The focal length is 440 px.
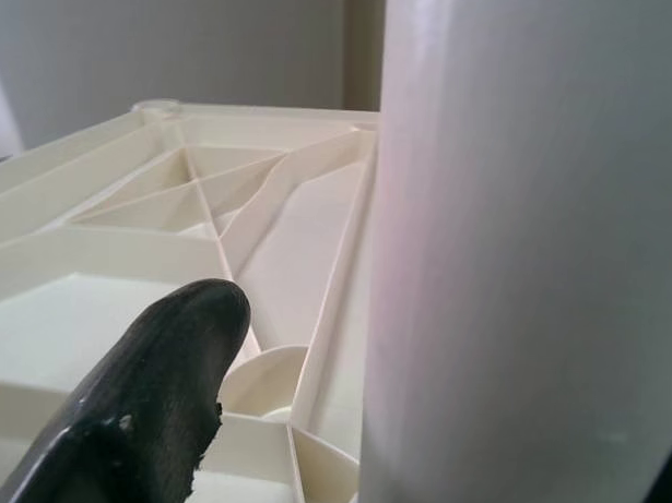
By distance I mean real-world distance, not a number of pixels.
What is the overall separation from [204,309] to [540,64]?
0.064m

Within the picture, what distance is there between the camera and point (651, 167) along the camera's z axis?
47 mm

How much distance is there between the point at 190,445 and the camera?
2.56 inches

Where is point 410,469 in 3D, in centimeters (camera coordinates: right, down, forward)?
(1.1, 3.3, 6.6)

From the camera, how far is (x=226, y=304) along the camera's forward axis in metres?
0.085

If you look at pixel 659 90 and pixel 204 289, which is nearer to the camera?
pixel 659 90

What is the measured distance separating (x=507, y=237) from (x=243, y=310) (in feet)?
0.185

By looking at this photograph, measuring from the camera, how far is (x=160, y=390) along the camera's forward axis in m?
0.063

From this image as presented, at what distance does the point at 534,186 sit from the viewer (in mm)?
50

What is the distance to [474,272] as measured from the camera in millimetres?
55

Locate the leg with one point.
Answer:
(521, 264)

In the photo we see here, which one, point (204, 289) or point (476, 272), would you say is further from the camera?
point (204, 289)

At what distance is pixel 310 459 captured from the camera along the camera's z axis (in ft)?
0.414

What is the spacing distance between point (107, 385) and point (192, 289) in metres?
0.027

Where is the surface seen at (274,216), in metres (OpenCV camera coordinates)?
(-0.041, -0.023, 0.294)

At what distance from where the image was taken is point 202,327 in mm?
76
